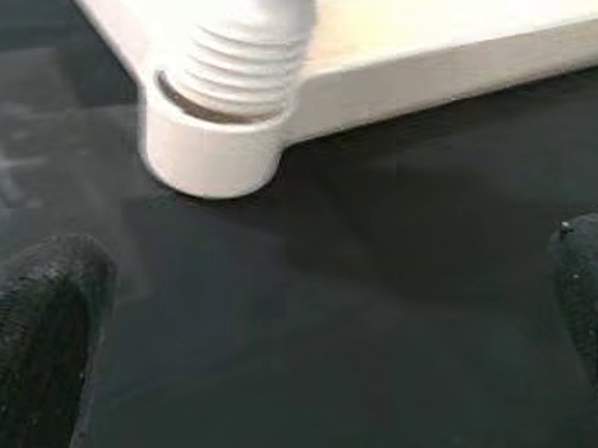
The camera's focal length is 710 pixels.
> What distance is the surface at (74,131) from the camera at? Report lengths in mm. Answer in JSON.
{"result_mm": 244}
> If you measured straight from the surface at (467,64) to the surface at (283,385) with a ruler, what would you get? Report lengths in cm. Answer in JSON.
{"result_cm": 17}
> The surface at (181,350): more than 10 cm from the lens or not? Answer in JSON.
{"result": true}
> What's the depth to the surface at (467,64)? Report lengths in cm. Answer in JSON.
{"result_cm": 30}
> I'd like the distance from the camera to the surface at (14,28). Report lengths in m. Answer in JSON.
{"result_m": 0.28}
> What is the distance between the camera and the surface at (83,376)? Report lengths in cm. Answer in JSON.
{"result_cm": 9}
